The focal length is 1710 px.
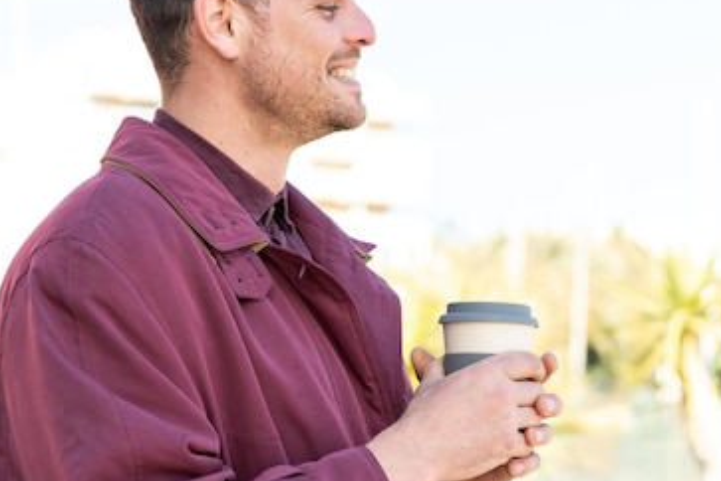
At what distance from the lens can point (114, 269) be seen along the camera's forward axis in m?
1.89

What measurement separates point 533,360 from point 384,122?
29.8 meters

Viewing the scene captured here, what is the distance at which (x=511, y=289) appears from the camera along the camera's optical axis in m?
15.8

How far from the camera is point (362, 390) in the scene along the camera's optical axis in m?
2.22

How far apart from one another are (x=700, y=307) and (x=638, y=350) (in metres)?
0.63

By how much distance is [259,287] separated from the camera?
2080 mm

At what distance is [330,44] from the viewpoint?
2213 millimetres

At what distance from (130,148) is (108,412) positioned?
0.45 metres

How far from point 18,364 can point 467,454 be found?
528 millimetres

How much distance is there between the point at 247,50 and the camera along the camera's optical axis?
220 cm

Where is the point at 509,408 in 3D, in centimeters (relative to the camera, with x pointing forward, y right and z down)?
(203, 18, 20)

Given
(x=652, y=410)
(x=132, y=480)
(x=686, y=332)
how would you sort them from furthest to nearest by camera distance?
1. (x=652, y=410)
2. (x=686, y=332)
3. (x=132, y=480)

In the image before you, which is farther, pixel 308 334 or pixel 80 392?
pixel 308 334

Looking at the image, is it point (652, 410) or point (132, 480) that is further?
point (652, 410)

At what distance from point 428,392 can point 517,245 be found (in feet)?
133

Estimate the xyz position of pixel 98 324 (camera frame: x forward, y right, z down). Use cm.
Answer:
(186, -28, 9)

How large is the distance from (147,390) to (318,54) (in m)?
0.58

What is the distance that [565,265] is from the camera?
57.2m

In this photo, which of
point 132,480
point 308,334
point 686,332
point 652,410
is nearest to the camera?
point 132,480

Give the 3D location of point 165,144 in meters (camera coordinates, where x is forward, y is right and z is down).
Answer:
(2.14, -0.24, -0.12)

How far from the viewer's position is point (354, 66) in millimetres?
2288

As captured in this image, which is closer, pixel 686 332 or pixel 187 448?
pixel 187 448

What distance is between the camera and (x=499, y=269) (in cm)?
1590
